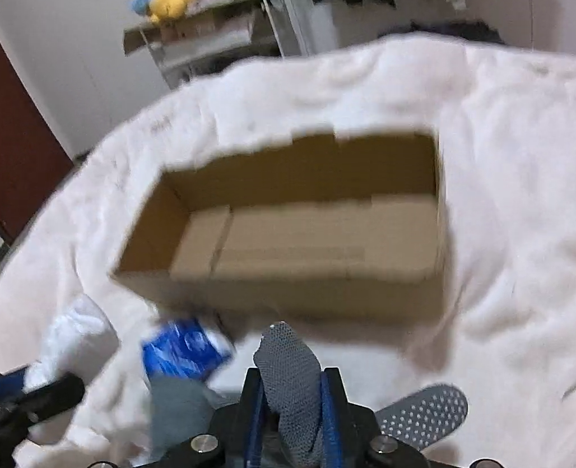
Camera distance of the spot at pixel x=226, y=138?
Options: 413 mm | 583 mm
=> 583 mm
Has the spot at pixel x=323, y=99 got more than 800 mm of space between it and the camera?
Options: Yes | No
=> No
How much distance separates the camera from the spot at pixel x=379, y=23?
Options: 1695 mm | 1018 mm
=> 1695 mm
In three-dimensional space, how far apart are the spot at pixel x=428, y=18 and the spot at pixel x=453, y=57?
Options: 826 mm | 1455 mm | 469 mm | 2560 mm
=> 1455 mm
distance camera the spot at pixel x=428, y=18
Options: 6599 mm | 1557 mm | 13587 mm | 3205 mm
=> 1557 mm
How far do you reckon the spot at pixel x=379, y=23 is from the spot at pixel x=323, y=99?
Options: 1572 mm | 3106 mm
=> 1572 mm
